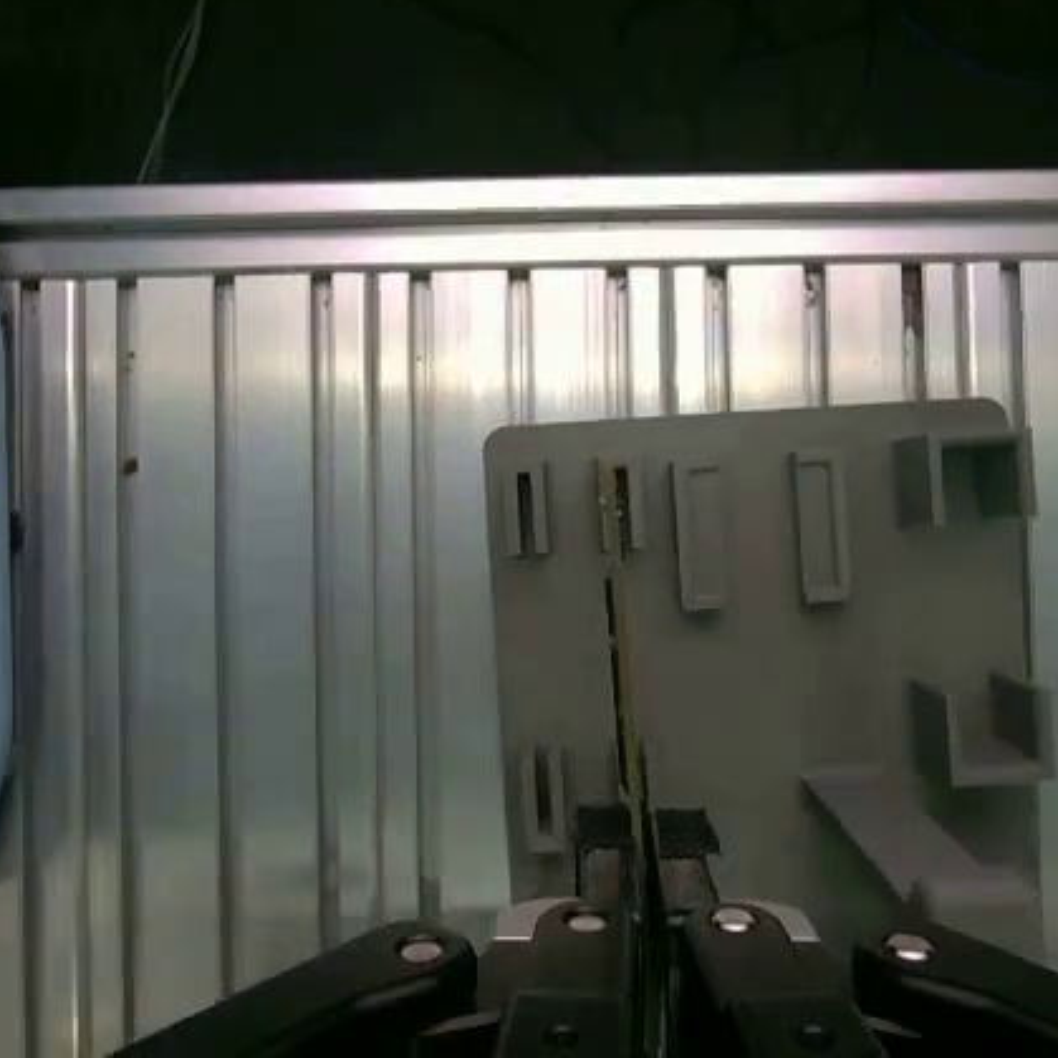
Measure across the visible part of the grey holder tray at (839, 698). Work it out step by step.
Real span ~ 20.6 cm
Opposite edges: (501, 704), (1026, 673)
Span in the image = sqrt((1026 - 501)**2 + (704 - 673)**2) = 526 px
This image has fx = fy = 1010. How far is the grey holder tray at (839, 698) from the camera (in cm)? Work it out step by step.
Depth = focal length * real span / span in the image = 1010 * 20.6 / 526 = 39.6 cm
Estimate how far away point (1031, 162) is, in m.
1.226
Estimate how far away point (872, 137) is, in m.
1.222
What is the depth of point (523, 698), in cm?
39.0
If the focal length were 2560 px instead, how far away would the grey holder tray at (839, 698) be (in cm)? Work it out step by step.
Depth = focal length * real span / span in the image = 2560 * 20.6 / 526 = 100.3 cm
